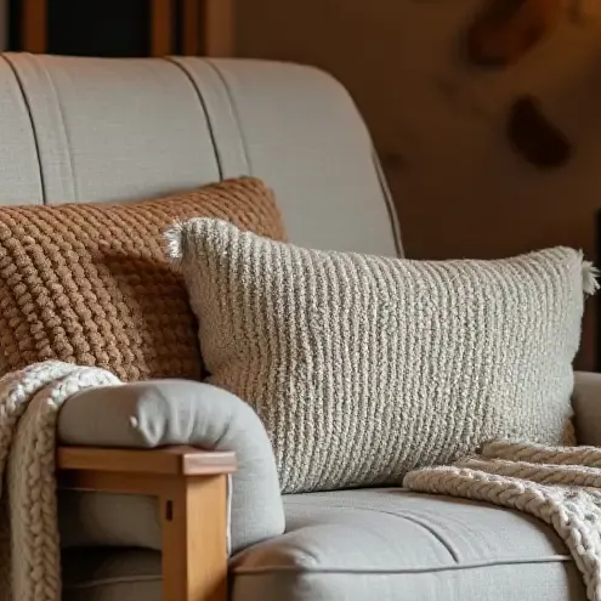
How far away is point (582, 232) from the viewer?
4.72 meters

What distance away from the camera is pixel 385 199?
9.95 feet

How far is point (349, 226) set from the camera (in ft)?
9.56

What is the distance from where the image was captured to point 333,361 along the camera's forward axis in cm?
233

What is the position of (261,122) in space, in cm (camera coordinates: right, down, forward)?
(-6, -28, 291)

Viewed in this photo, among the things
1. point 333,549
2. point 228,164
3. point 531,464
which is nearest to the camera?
point 333,549

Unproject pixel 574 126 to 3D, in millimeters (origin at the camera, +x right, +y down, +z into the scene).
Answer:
(694, -439, 4714)

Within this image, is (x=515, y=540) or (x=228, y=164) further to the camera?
(x=228, y=164)

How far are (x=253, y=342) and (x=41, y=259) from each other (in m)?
0.29

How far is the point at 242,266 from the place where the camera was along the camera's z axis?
2346 millimetres

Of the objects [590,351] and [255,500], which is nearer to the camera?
[255,500]

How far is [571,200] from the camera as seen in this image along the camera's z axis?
15.5 ft

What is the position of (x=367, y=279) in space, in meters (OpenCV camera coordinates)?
(0.09, -0.03, 2.38)

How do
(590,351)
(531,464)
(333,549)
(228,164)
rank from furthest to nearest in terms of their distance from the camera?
(590,351), (228,164), (531,464), (333,549)

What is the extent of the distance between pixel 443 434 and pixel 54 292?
0.53m

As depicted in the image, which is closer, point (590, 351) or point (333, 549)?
point (333, 549)

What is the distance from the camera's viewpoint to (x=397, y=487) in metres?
2.45

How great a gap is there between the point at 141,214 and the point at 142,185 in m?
0.21

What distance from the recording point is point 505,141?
4730mm

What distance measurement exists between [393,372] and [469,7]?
2.53 m

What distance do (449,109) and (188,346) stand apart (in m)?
2.43

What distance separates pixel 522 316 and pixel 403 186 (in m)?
2.28

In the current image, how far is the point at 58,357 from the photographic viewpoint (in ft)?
7.59
